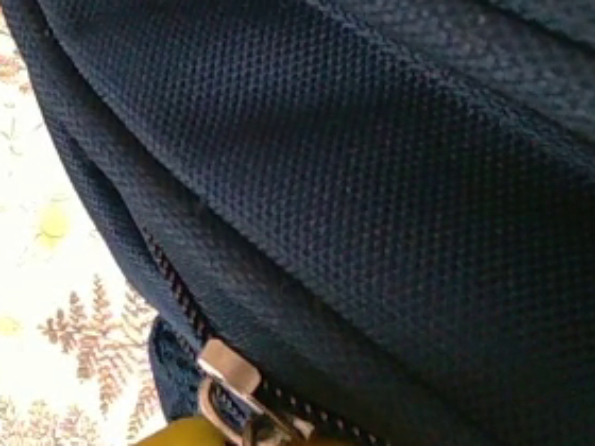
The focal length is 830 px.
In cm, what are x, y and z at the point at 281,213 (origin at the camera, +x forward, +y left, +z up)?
(7.4, 0.2, 0.1)

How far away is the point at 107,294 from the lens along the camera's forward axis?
267mm

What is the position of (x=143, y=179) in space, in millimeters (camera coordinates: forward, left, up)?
(83, 16, 4)

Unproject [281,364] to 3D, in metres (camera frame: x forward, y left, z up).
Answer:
(0.081, 0.002, -0.013)

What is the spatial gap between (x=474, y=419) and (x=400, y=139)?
0.024m

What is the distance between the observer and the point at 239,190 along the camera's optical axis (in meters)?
0.076

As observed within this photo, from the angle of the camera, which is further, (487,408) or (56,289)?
(56,289)

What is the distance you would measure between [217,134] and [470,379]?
31 mm

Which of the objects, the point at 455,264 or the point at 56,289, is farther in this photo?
the point at 56,289

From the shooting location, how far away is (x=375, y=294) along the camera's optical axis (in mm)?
71

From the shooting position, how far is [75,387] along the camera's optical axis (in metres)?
0.275

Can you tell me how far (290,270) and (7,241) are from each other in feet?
0.765

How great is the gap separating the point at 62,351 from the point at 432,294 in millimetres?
229

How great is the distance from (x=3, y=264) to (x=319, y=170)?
9.40 inches

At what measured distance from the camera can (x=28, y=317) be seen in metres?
0.283

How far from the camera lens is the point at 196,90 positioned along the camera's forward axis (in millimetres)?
81

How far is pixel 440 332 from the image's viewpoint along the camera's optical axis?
0.228 ft

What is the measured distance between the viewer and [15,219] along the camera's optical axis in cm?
28.3

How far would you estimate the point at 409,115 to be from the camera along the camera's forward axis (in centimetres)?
7.2
